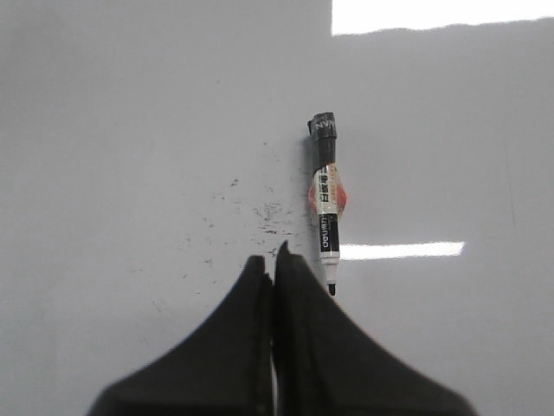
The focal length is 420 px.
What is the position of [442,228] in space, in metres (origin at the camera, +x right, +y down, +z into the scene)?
(0.129, 0.031, 0.333)

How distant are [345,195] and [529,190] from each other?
14.5 centimetres

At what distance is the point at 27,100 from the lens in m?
0.365

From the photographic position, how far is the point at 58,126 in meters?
0.359

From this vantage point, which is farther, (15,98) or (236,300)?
(15,98)

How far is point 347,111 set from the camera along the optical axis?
355mm

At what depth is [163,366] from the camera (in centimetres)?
6.5

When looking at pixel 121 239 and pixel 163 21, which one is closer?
pixel 121 239

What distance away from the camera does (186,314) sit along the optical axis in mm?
325

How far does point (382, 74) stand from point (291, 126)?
0.089 meters

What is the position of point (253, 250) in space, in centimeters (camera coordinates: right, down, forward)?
(-1.9, 4.8, 33.4)

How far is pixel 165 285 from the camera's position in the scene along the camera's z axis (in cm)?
33.0

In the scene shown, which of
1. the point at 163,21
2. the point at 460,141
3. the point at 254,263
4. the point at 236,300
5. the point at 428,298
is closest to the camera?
the point at 236,300

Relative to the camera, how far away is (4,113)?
36.3cm

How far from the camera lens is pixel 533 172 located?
34.1 cm

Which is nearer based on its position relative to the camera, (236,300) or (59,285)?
(236,300)

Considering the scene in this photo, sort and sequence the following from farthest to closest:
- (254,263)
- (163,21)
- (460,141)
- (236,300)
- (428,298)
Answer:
(163,21) > (460,141) > (428,298) > (254,263) > (236,300)

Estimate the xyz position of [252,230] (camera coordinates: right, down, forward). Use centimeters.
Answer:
(-2.0, 3.4, 33.7)

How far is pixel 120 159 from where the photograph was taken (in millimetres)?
352

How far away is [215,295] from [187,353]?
26.6 centimetres

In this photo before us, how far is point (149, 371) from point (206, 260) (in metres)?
0.274

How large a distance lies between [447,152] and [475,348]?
15.1 centimetres

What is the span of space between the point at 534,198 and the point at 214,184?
254 mm
